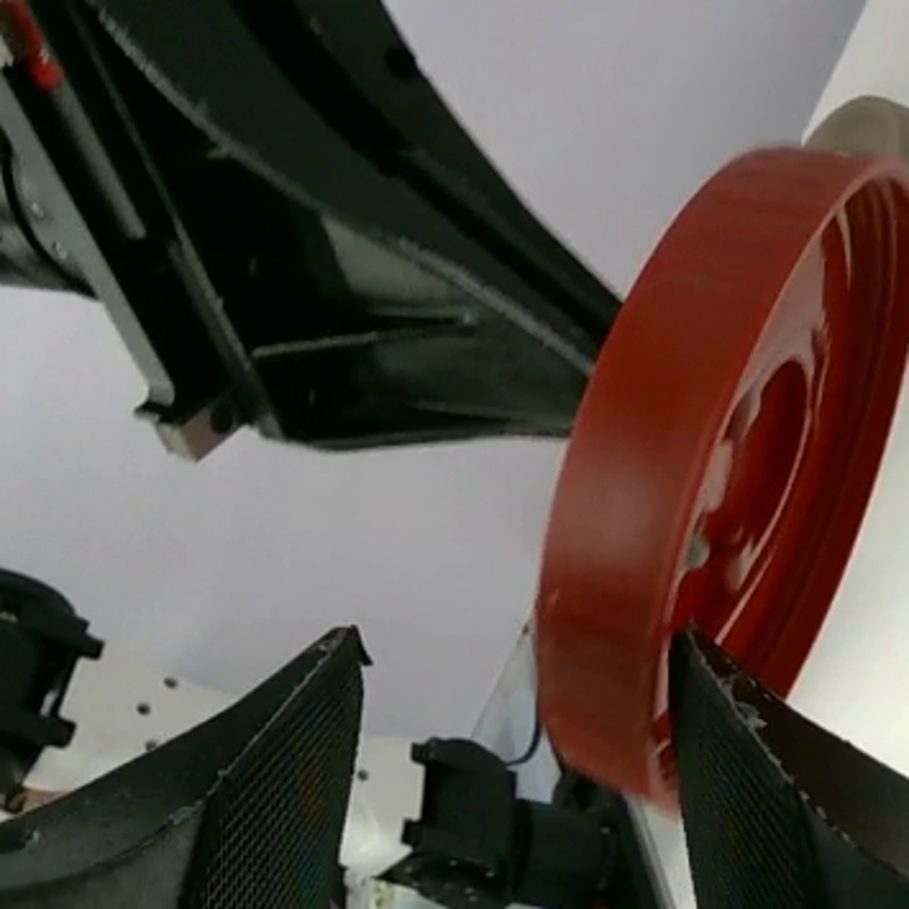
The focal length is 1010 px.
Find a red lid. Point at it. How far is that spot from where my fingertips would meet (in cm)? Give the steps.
Where the fingertips would meet: at (509, 641), depth ≈ 14.9 cm
Red lid: at (766, 446), depth ≈ 19.9 cm
Ahead = object depth - fingertip depth = 19.9 - 14.9 = 5.0 cm
Right of the fingertips ≈ 5.0 cm
Down from the fingertips ≈ -3.2 cm
Straight-line distance = √(ahead² + right² + down²) = √(5.0² + 5.0² + (-3.2)²) = 7.8 cm
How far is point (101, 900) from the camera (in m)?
0.06
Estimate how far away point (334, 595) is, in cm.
87.2
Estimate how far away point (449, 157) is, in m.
0.18
